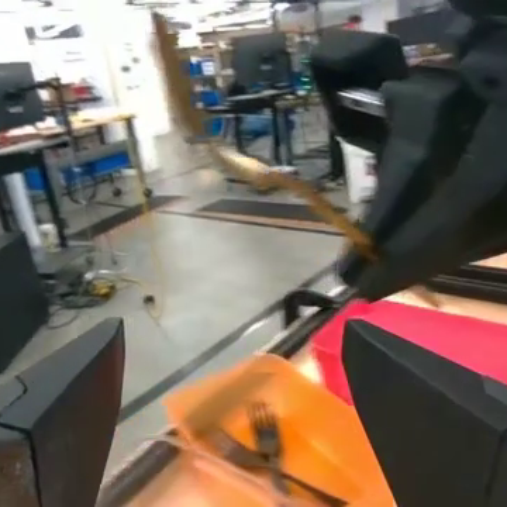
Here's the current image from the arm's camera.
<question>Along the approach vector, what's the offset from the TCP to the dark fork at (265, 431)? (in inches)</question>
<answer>approximately 10.5 inches</answer>
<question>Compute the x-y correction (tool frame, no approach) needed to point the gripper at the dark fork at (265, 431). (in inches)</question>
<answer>right 2.3 inches; down 10.1 inches</answer>
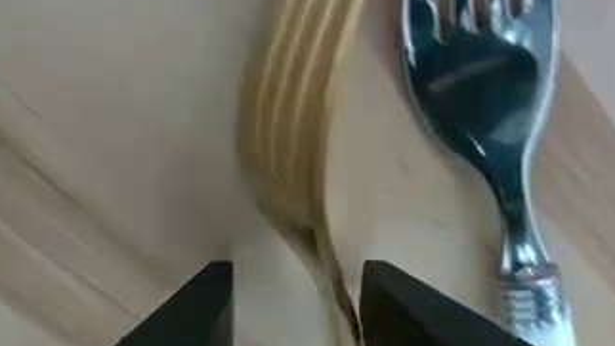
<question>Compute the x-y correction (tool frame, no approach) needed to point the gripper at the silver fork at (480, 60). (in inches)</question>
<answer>right 1.0 inches; up 1.6 inches</answer>
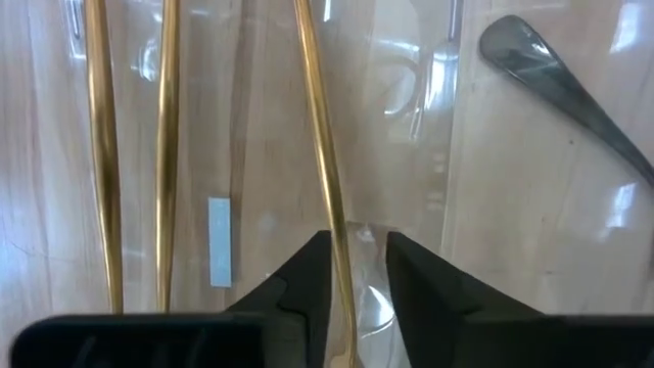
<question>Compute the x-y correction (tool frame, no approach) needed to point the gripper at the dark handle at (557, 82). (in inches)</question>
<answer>right 3.0 inches; up 2.0 inches</answer>
